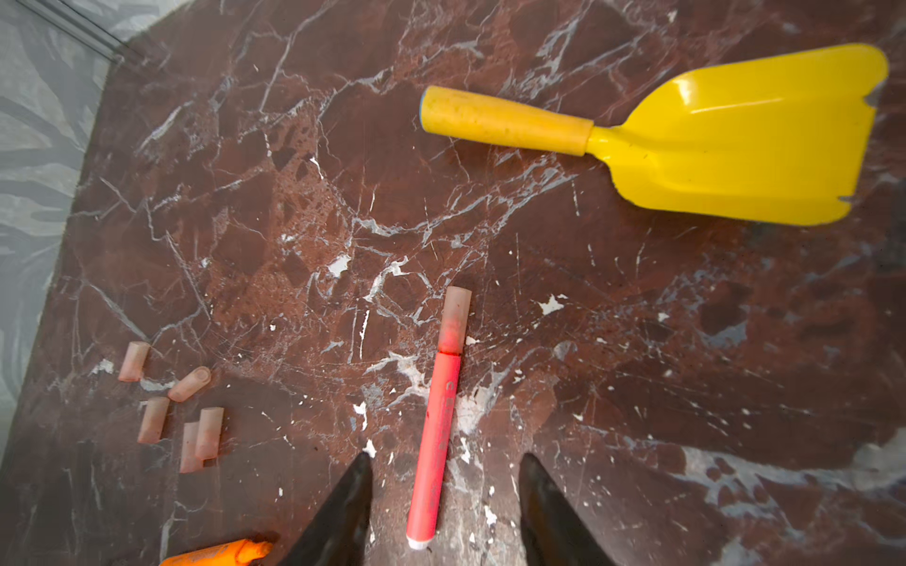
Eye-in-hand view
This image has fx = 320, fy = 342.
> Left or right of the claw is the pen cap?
right
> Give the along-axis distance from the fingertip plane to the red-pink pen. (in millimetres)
roughly 60 mm
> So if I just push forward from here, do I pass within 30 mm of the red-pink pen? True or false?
false
